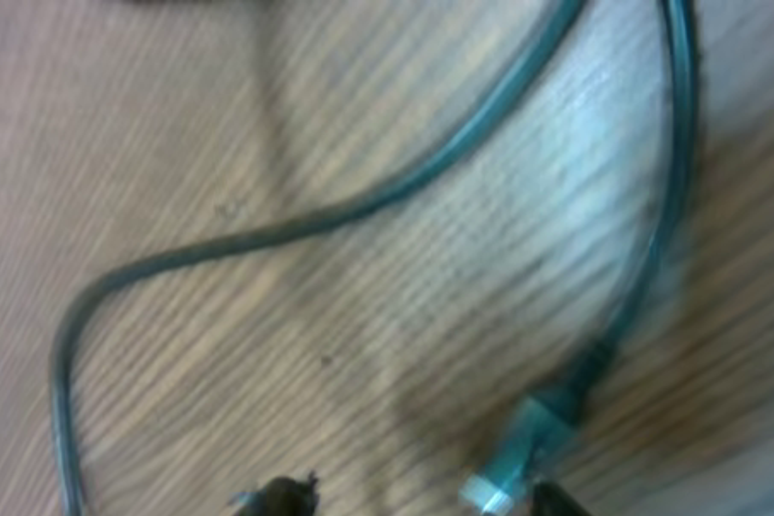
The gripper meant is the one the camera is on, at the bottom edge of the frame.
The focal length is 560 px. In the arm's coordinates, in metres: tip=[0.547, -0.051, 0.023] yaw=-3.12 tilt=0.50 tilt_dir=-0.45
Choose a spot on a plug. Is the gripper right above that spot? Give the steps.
Plug: at (508, 470)
Where the gripper would land: (478, 446)
Error right in the picture ~ 0.007 m
Error up in the picture ~ -0.003 m
Picture right, in the arm's axes = (cos(yaw), sin(yaw)) = (cos(-3.12), sin(-3.12)) = (-1.000, -0.022)
Picture up, in the arm's axes = (-sin(yaw), cos(yaw)) = (0.022, -1.000)
Move = error right * picture right + error up * picture up = 0.007 * (-1.000, -0.022) + (-0.003) * (0.022, -1.000) = (-0.007, 0.003) m
Goal = tip + move = (0.547, -0.051) + (-0.007, 0.003) = (0.540, -0.048) m
Length of the move = sqrt((-0.007)**2 + 0.003**2) = 0.008 m
Lined up (within 0.02 m)? 0.008 < 0.02, so yes
